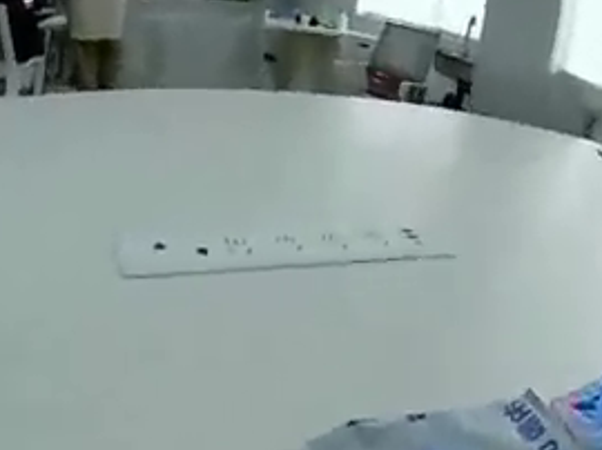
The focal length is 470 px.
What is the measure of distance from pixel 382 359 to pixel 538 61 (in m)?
2.828

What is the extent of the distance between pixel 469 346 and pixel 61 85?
2.815 m

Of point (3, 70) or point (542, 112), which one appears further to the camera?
point (542, 112)

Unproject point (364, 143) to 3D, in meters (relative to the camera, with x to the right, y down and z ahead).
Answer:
(0.094, -0.120, 0.681)

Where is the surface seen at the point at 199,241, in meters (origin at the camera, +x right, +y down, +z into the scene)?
(-0.080, 0.013, 0.367)

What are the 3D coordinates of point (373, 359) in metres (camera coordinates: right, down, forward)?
(0.046, 0.081, 0.279)

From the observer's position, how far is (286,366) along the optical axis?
0.262 metres

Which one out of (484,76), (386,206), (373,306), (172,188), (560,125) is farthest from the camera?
(484,76)

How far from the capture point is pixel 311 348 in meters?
0.279

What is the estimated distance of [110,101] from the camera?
2.372 ft

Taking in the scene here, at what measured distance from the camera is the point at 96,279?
302 mm

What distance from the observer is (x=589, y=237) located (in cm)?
54.9

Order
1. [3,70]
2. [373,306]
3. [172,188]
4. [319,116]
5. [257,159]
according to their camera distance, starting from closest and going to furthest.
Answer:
[373,306] → [172,188] → [257,159] → [319,116] → [3,70]

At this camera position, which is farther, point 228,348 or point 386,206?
point 386,206

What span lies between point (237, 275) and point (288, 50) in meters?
3.410

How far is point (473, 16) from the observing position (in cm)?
291.8

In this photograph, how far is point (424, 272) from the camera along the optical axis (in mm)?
383

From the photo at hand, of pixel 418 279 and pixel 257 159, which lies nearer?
pixel 418 279

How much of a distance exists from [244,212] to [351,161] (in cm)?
21.8

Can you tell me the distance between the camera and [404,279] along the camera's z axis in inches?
14.46

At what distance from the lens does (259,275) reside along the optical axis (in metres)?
0.339

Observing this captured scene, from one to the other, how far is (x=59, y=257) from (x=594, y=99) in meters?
2.683

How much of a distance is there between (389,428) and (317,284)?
5.75 inches
